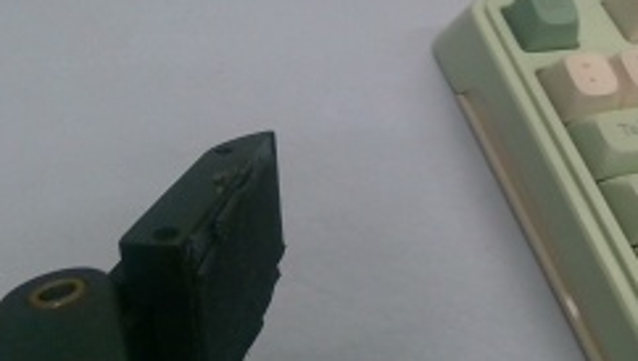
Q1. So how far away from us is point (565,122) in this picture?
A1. Estimated at 0.147 metres.

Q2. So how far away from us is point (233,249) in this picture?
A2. Estimated at 0.080 metres.

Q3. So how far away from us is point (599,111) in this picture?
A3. Estimated at 0.146 metres.

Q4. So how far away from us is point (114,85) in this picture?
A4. Estimated at 0.184 metres.

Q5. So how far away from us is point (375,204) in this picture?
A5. Estimated at 0.162 metres.

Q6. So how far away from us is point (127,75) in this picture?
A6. Estimated at 0.188 metres.

